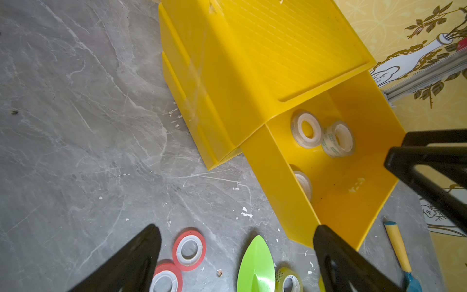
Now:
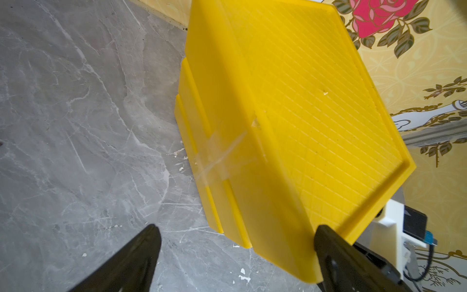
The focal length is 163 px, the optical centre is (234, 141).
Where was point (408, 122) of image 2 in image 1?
[398, 68]
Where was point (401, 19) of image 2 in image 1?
out of view
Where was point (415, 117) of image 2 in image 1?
[403, 61]
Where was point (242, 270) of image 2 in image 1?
[244, 208]
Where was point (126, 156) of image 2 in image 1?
[125, 117]
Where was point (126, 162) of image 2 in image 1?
[126, 122]
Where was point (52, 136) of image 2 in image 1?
[58, 104]
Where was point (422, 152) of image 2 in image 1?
[416, 97]
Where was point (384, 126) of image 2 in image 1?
[344, 33]
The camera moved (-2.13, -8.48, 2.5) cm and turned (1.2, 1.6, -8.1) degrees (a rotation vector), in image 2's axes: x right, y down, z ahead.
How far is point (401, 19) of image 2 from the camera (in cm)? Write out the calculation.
Same point in image 1: out of view, so can't triangulate
Depth by eye ≈ 32.3 cm
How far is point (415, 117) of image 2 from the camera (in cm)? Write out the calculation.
Same point in image 1: (403, 61)
Lens distortion: small, but non-square pixels can throw off triangulation
Depth by eye ≈ 55.7 cm
